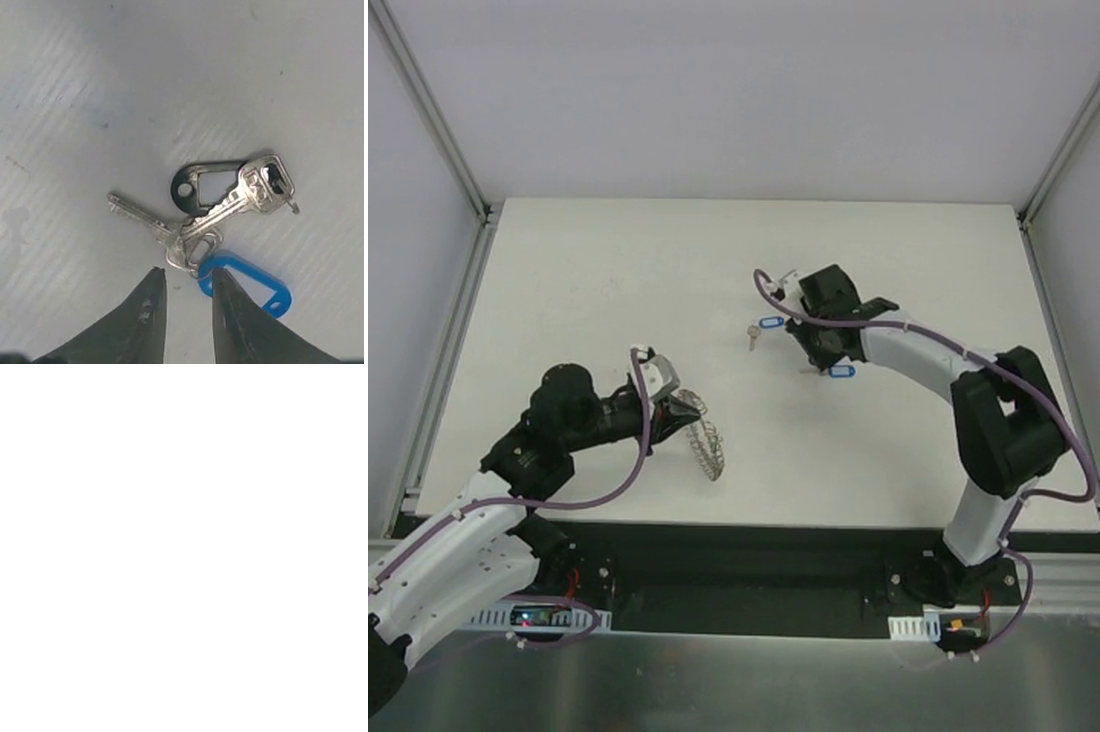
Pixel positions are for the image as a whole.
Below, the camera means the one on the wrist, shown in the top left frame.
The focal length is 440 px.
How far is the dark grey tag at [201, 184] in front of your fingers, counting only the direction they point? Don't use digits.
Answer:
five centimetres
